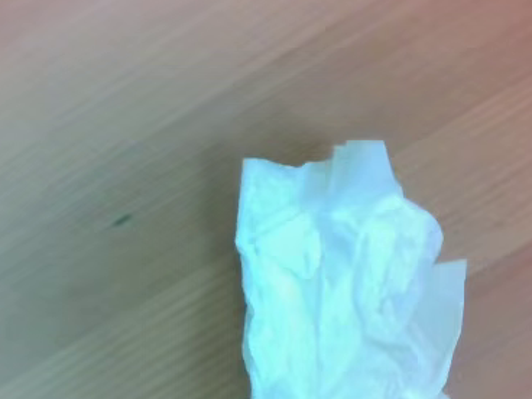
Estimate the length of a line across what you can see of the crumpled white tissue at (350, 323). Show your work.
Physical size ≈ 5.6 cm
Edge pixels: (246, 318), (462, 329)
Apparent size = √((462 − 246)² + (329 − 318)²) = 216 px
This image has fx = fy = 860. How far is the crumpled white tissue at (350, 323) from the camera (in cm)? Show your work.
Distance = focal length × physical size / apparent size = 860 × 5.6 / 216 = 22.3 cm
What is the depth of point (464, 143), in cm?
24.4
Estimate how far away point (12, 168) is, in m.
0.244
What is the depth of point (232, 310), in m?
0.249
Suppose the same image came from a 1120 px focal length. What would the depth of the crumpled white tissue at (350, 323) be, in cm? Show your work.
Distance = focal length × physical size / apparent size = 1120 × 5.6 / 216 = 29.0 cm
